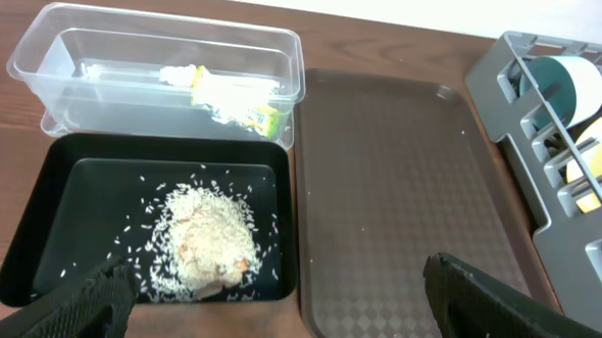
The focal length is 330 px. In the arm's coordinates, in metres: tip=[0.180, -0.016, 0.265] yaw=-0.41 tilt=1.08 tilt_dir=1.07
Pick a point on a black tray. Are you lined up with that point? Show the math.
Black tray: pixel (90, 189)
Spot straight below the gripper: below the picture
Gap right in the picture ≈ -0.175 m
Gap up in the picture ≈ 0.161 m
Picture right, in the arm's axes = (cos(yaw), sin(yaw)) = (cos(-0.41), sin(-0.41)) = (0.917, -0.399)
Picture up, in the arm's axes = (-sin(yaw), cos(yaw)) = (0.399, 0.917)
Move = gap right × picture right + gap up × picture up = -0.175 × (0.917, -0.399) + 0.161 × (0.399, 0.917) = (-0.096, 0.217) m
New position = tip + move = (0.180, -0.016) + (-0.096, 0.217) = (0.084, 0.201) m
Length of the move = √((-0.096)² + 0.217²) = 0.237 m
Lined up (within 0.02 m)? 0.237 ≥ 0.02, so no
